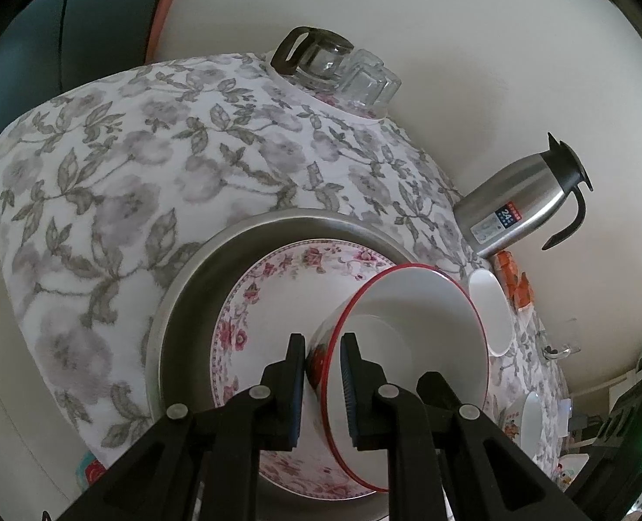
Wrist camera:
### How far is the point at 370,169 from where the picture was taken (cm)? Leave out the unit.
38.0

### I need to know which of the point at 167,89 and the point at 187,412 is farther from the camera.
point at 167,89

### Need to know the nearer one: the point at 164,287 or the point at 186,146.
point at 164,287

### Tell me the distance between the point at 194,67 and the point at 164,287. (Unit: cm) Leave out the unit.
37.8

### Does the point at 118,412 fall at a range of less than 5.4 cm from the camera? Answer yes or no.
no

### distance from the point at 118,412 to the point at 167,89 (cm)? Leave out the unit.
37.9

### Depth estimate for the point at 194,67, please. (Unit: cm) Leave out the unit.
31.6

